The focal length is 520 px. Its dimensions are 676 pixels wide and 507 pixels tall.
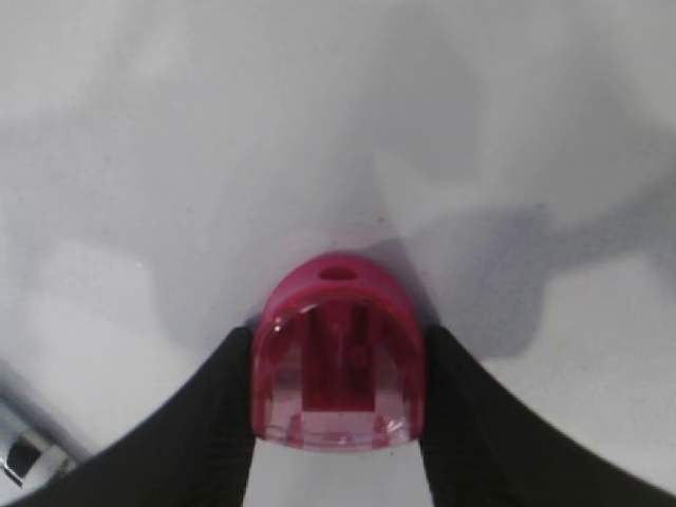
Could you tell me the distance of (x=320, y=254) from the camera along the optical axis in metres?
0.112

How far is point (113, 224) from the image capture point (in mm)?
113

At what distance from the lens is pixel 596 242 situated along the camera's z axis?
109 mm

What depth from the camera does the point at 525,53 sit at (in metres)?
0.098

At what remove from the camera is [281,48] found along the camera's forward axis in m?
0.100

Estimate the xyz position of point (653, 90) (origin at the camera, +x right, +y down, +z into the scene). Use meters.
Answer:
(0.059, -0.027, 0.099)

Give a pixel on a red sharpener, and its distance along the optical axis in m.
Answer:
[338,364], 0.104 m

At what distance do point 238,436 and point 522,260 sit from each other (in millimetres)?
67

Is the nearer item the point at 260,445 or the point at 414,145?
the point at 414,145

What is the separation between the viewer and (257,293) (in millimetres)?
116

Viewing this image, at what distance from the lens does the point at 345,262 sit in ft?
0.356

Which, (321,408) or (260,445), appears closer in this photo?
(321,408)

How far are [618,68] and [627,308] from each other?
5.1cm

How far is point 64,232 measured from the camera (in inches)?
4.48

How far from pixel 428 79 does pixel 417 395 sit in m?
0.062

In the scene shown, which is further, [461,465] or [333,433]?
[333,433]

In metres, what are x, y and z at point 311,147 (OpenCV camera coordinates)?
(-0.006, -0.017, 0.105)

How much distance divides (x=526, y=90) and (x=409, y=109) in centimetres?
2.2
